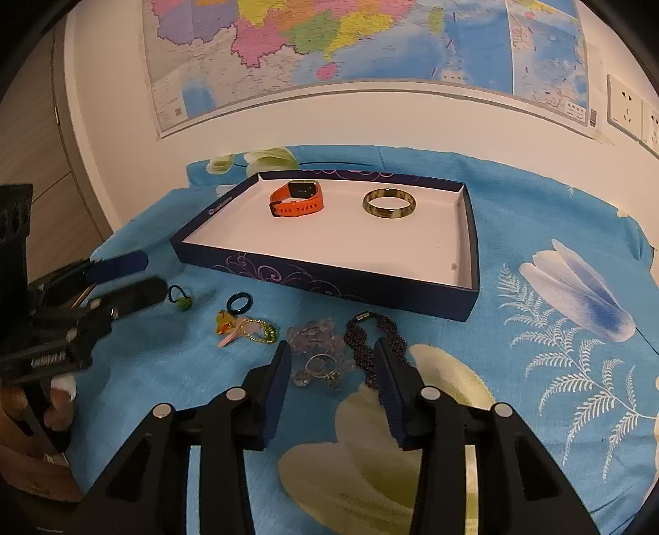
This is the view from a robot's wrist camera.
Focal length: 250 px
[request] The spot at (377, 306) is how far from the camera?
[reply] 0.181 m.
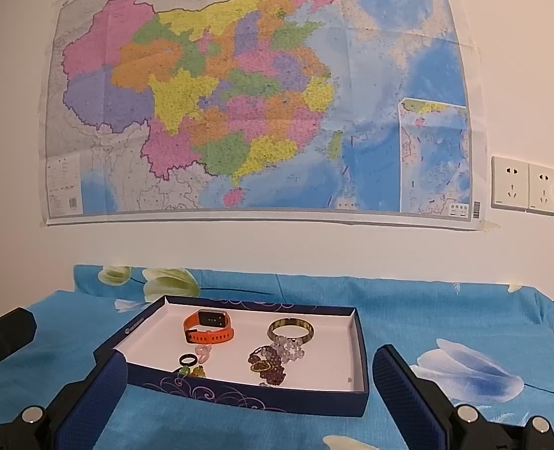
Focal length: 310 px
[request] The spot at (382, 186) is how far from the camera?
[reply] 0.471 m.
